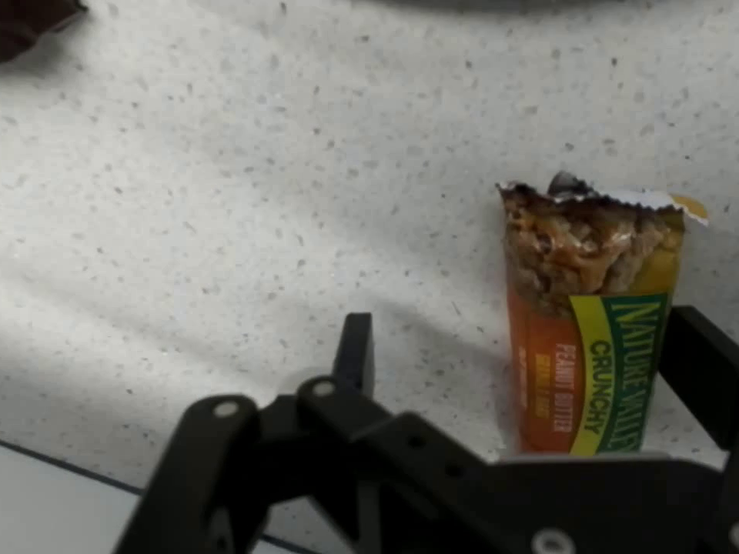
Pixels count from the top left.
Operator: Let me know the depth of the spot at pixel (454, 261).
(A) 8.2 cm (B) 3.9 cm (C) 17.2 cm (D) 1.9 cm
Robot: (C) 17.2 cm
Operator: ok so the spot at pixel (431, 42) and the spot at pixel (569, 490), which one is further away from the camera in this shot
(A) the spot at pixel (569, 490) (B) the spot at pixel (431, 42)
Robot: (B) the spot at pixel (431, 42)
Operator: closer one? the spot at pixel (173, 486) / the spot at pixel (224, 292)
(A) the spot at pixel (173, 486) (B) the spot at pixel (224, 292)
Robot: (A) the spot at pixel (173, 486)
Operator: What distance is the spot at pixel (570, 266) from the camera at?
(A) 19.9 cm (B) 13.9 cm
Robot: (B) 13.9 cm
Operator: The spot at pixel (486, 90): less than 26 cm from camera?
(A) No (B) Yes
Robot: (B) Yes
